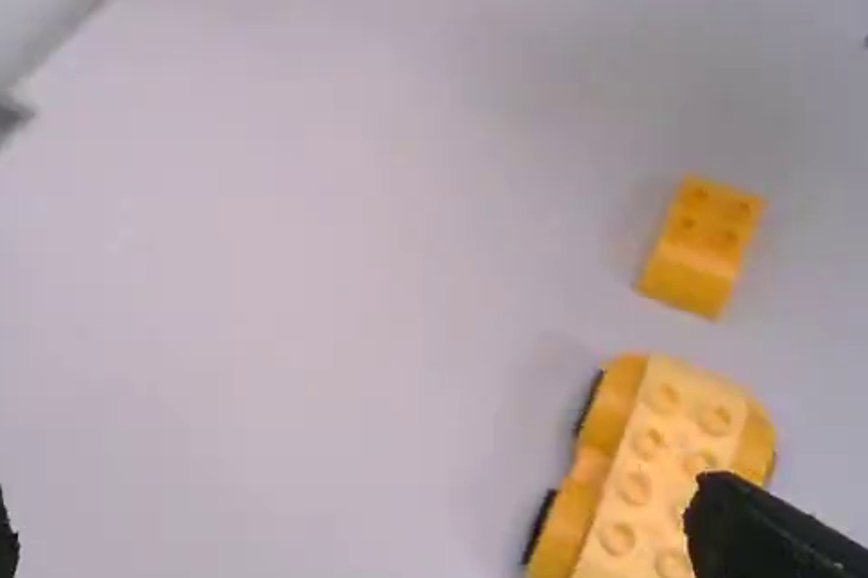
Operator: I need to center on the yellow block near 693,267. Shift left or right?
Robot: right
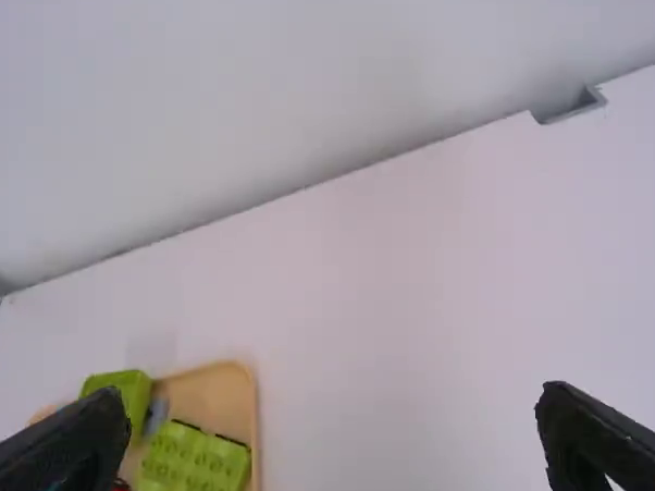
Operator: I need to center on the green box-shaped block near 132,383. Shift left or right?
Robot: left
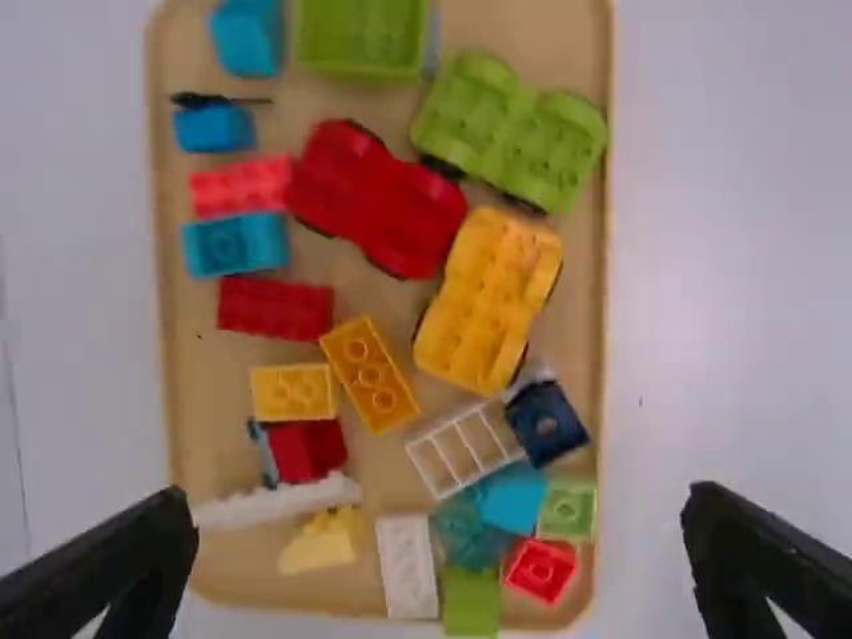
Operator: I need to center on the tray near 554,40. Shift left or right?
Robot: right
